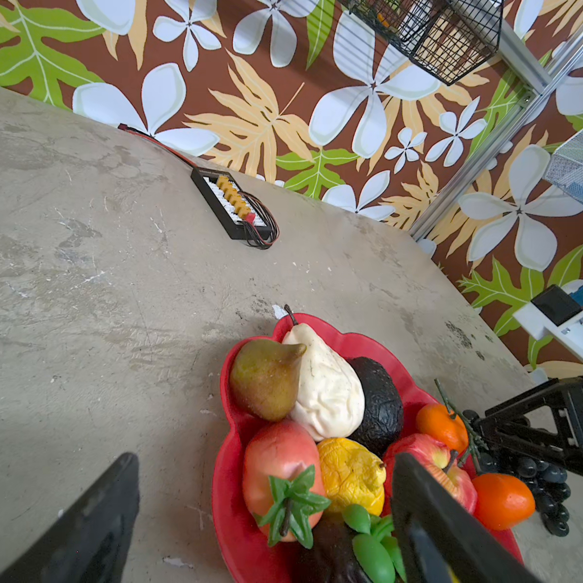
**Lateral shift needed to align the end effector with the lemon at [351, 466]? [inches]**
The lateral move that lines the hand up with the lemon at [351, 466] is 2.4in to the right.

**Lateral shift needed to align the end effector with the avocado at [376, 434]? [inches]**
The lateral move that lines the hand up with the avocado at [376, 434] is 3.6in to the right.

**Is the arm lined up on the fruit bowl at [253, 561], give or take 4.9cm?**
no

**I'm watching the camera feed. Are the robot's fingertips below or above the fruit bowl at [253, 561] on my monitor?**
The robot's fingertips appear above the fruit bowl at [253, 561] in the picture.

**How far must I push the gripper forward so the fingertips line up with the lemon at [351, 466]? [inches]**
The lemon at [351, 466] lies ahead of the gripper tips, along the gripper axis, by 3.5in.

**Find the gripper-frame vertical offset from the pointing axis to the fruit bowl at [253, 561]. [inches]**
For the arm to point straight at the fruit bowl at [253, 561], its up/down shift in the end effector's frame is 4.4in down.

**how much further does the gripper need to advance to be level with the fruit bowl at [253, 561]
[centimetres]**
The axial distance from the jaws to the fruit bowl at [253, 561] is 3.3cm.

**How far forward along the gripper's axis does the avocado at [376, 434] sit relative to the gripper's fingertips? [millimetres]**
Moving straight along its axis, the tool tip reaches the level of the avocado at [376, 434] after 127mm.

